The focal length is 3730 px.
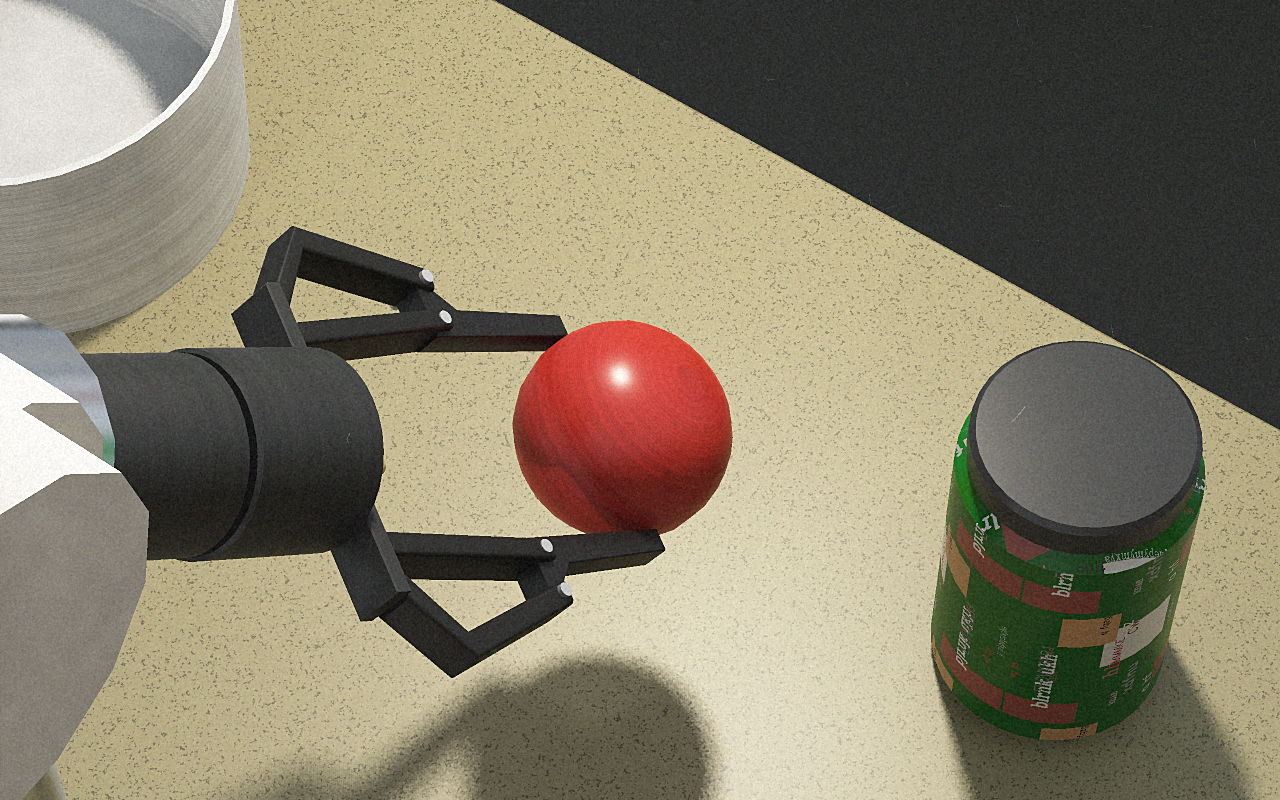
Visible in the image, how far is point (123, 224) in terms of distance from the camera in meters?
1.315

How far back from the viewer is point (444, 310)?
1155 millimetres

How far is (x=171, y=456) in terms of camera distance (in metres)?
1.009

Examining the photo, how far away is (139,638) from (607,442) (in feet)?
0.713

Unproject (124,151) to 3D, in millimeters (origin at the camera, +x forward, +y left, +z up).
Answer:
(1284, 177, 85)

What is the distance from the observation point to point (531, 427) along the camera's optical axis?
1171 mm

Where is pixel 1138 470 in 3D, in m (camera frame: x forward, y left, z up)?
(1.165, -0.156, -0.022)

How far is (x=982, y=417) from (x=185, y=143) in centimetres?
31.5

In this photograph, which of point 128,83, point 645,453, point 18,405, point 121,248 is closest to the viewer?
point 18,405

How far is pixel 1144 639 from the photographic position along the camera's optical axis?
3.995ft

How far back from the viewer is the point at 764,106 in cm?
236.6

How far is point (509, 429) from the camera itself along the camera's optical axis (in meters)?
1.332

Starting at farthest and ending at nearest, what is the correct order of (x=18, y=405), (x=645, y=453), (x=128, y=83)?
(x=128, y=83) > (x=645, y=453) > (x=18, y=405)

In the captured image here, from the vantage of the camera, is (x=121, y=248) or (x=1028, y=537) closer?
(x=1028, y=537)

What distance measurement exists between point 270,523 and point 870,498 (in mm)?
328

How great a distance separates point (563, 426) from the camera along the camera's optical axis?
116.1cm

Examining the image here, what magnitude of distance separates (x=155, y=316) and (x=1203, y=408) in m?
0.380

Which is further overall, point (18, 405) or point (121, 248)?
point (121, 248)

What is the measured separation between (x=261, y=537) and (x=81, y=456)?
280 millimetres

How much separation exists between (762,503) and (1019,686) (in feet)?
0.429

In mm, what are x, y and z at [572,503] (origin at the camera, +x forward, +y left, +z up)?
(1169, 21, -32)

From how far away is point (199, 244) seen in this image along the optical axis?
1364 mm

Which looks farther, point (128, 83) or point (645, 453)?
point (128, 83)
